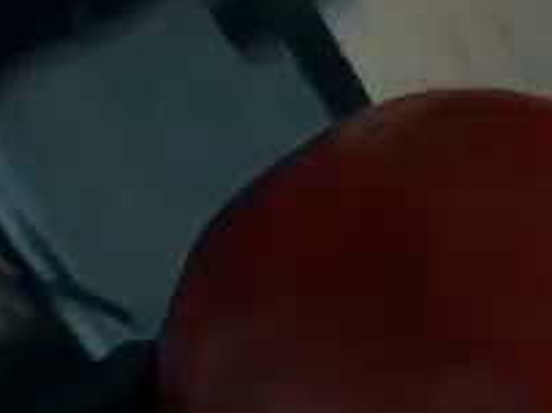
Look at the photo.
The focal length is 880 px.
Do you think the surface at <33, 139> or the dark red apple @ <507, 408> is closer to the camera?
dark red apple @ <507, 408>
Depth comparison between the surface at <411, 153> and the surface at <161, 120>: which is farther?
surface at <161, 120>
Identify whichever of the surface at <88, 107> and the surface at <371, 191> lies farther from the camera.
surface at <88, 107>
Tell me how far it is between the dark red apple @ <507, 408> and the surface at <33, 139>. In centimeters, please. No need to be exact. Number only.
192
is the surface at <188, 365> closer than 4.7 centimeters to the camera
No.
